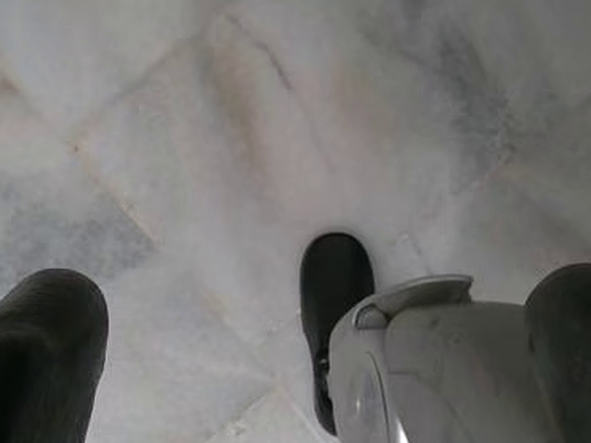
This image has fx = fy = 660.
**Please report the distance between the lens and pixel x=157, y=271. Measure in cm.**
60.9 centimeters

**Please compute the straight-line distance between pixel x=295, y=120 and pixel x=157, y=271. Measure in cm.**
19.0 centimeters

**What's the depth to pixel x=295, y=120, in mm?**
605 millimeters

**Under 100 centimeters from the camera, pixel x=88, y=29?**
yes

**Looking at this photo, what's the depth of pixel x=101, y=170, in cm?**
61.0 centimeters

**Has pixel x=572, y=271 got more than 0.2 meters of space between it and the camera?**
no

